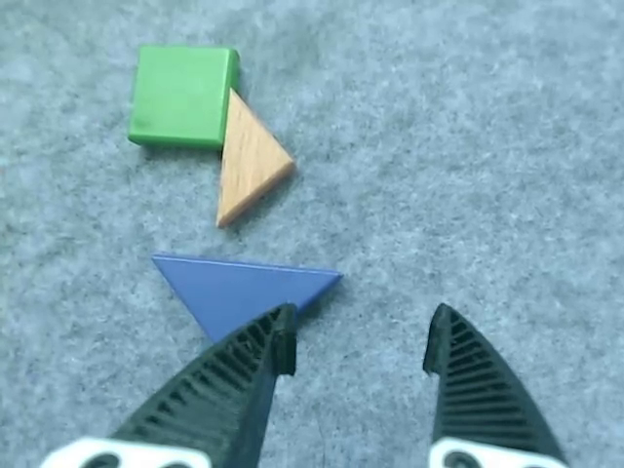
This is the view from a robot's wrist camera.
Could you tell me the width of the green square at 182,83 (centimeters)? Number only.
3.5
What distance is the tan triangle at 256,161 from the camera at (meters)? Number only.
0.149
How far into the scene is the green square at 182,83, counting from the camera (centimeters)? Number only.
15.4
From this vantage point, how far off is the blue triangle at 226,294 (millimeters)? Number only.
147
